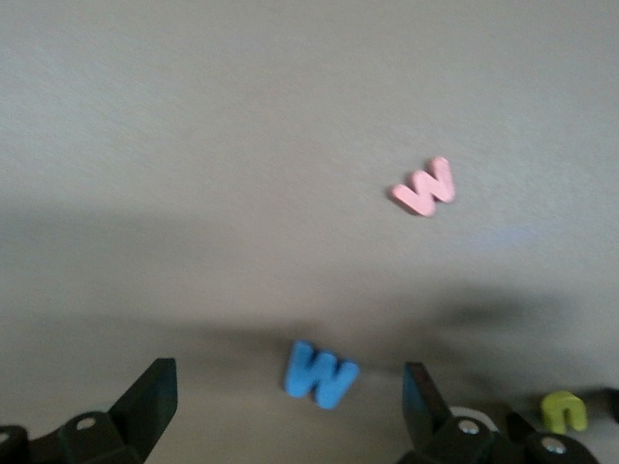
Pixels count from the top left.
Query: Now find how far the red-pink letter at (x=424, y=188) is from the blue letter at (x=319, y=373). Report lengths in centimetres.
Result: Just about 12.1 centimetres.
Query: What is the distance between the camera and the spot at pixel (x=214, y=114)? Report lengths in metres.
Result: Estimated at 0.210 metres.
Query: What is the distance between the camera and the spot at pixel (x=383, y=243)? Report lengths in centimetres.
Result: It's roughly 22.4 centimetres from the lens.
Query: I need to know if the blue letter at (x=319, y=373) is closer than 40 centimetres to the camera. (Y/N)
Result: Y
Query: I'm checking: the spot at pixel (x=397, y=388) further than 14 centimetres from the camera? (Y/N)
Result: Y
